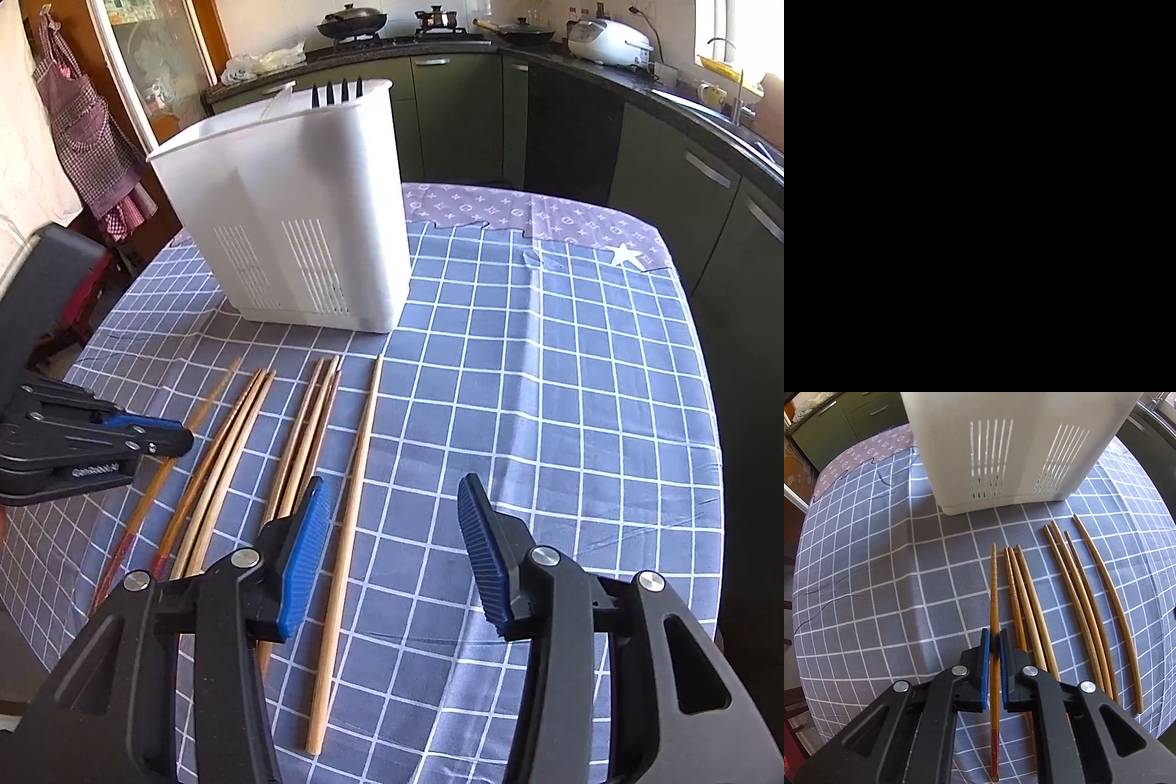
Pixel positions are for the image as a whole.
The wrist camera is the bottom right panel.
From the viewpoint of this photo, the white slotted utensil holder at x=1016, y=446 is 9.0 cm away.
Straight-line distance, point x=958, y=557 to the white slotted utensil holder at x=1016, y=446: 9.8 cm.
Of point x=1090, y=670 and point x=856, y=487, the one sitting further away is point x=856, y=487.
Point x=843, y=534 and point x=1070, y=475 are 23.7 cm apart.
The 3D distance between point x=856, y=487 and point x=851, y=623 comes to 17.1 cm.
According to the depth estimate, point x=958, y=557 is 15.4 cm from the camera.
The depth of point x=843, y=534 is 16.3 cm.
